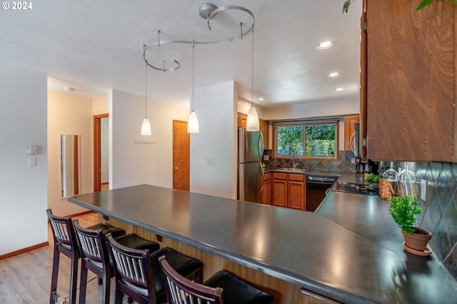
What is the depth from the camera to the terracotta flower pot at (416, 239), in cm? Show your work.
Edges: (402, 235), (431, 235)
Actual size parallel to the image plane ~ 13.8 cm
Size in pixels = 431 - 402 = 29 px
Focal length ~ 210 px
Distance = focal length * actual size / size in pixels = 210 * 13.8 / 29 = 99.9 cm
